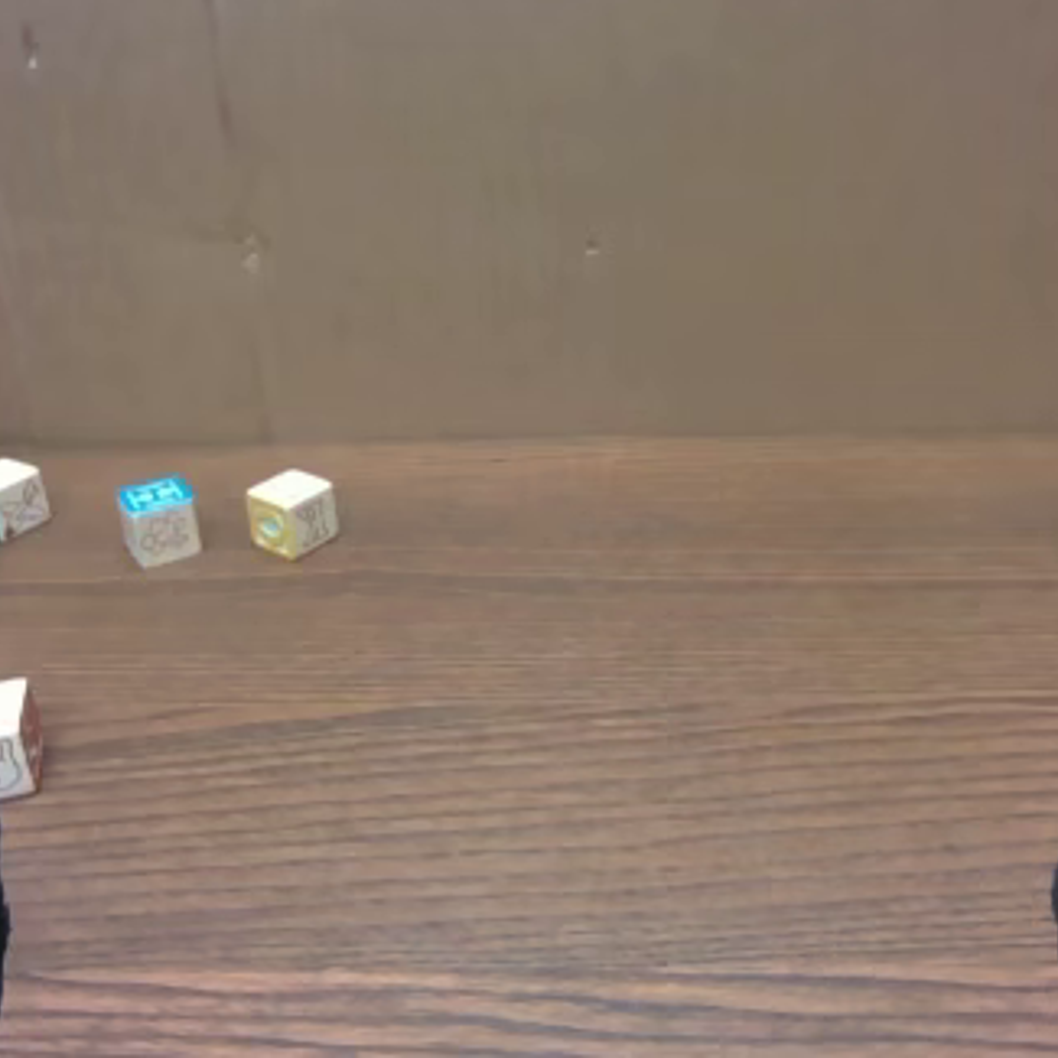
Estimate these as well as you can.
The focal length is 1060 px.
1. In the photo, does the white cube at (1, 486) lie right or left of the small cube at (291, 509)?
Left
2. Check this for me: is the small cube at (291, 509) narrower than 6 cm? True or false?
True
